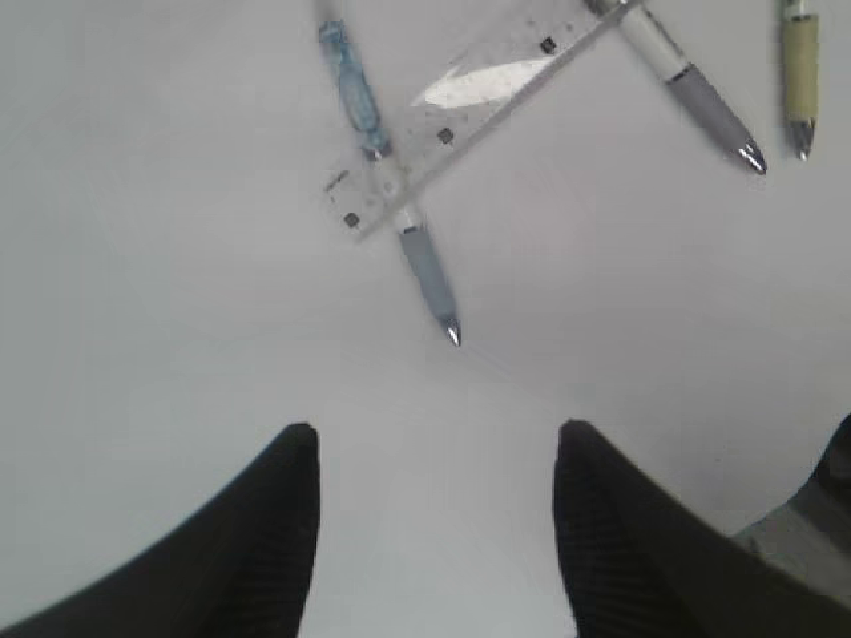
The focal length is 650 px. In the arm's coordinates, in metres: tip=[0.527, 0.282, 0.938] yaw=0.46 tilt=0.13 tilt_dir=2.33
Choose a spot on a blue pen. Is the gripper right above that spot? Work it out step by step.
Blue pen: at (428, 265)
Where the gripper would land: (448, 282)
Error right in the image ~ -0.009 m
Error up in the image ~ 0.008 m
Image right, in the arm's axes = (cos(yaw), sin(yaw)) = (cos(0.46), sin(0.46)) = (0.896, 0.444)
Image up, in the arm's axes = (-sin(yaw), cos(yaw)) = (-0.444, 0.896)
Move = error right * image right + error up * image up = -0.009 * (0.896, 0.444) + 0.008 * (-0.444, 0.896) = (-0.012, 0.003) m
Target = tip + move = (0.527, 0.282) + (-0.012, 0.003) = (0.515, 0.285) m
Distance to move = sqrt((-0.012)**2 + 0.003**2) = 0.012 m
Lined up (within 0.02 m)? 0.012 < 0.02, so yes
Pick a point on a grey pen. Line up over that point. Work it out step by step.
Grey pen: at (692, 91)
Where the gripper would land: (448, 282)
Error right in the image ~ 0.093 m
Error up in the image ~ 0.077 m
Image right, in the arm's axes = (cos(yaw), sin(yaw)) = (cos(0.46), sin(0.46)) = (0.896, 0.444)
Image up, in the arm's axes = (-sin(yaw), cos(yaw)) = (-0.444, 0.896)
Move = error right * image right + error up * image up = 0.093 * (0.896, 0.444) + 0.077 * (-0.444, 0.896) = (0.049, 0.110) m
Target = tip + move = (0.527, 0.282) + (0.049, 0.110) = (0.576, 0.392) m
Distance to move = sqrt(0.049**2 + 0.110**2) = 0.120 m
Lined up to begin with (within 0.02 m)? 0.120 >= 0.02, so no
